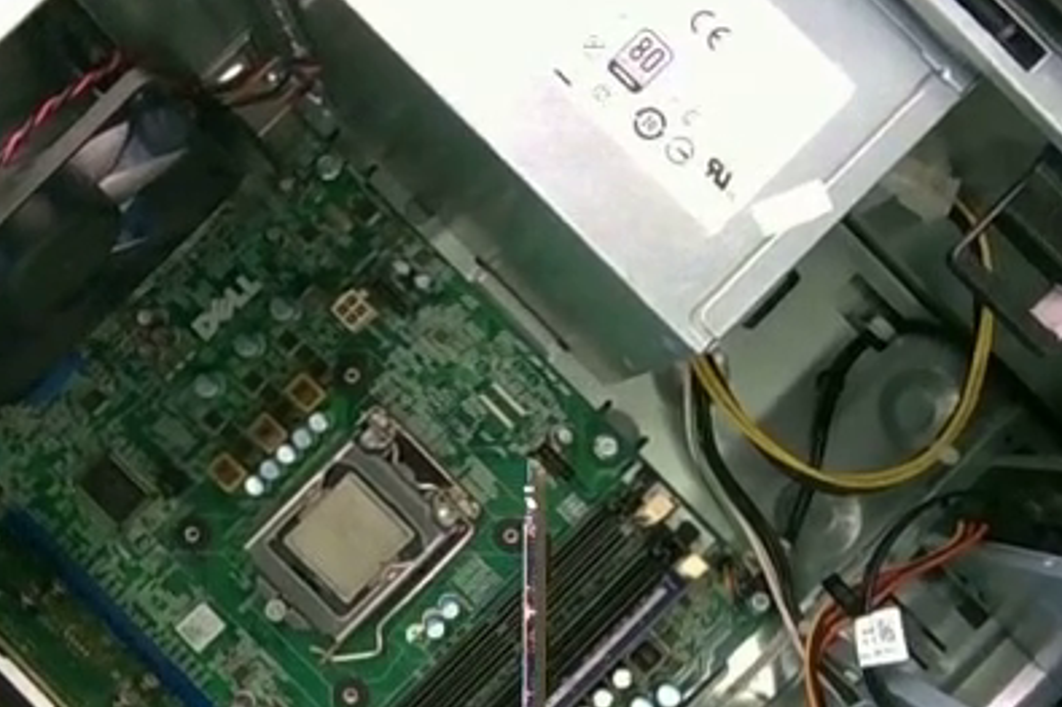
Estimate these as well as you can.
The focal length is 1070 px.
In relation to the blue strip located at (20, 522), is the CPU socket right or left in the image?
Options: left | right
right

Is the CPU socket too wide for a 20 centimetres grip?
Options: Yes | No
No

